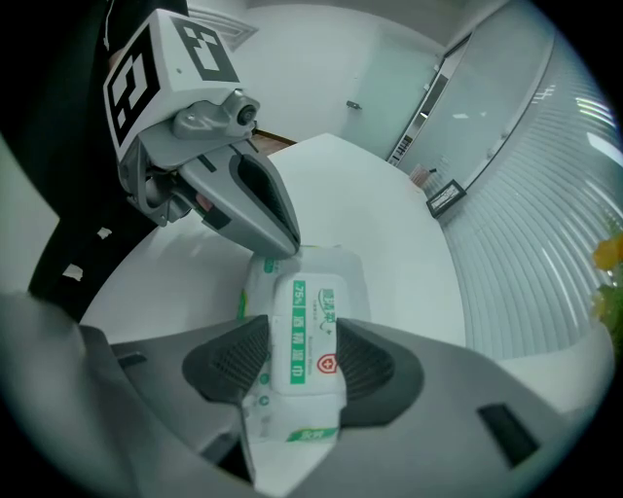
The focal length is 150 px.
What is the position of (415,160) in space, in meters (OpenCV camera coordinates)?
(0.838, -0.675, 0.867)

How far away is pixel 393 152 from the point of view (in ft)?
5.756

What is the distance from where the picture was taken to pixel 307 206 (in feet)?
0.884

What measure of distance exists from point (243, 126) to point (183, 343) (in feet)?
0.501

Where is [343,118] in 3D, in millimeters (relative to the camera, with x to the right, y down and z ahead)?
(558, -1942, 1726)

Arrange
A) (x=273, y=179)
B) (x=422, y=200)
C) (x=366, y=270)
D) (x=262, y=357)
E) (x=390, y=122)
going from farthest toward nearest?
(x=390, y=122) > (x=422, y=200) > (x=366, y=270) > (x=273, y=179) > (x=262, y=357)

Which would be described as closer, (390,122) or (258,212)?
(258,212)

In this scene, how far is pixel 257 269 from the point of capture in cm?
12.8

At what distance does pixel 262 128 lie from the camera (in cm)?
228.4

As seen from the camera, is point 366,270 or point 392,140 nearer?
point 366,270

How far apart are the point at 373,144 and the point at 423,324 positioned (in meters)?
2.499

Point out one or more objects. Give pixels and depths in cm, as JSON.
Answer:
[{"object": "wet wipes pack", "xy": [331, 268], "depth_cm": 14.3}]

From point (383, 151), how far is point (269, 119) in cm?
204.9

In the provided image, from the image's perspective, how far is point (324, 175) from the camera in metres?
0.362

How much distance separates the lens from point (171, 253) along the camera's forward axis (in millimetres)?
153

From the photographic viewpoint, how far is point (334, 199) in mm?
306

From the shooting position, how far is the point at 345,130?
1851 mm

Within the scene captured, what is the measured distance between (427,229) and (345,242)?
1.129ft
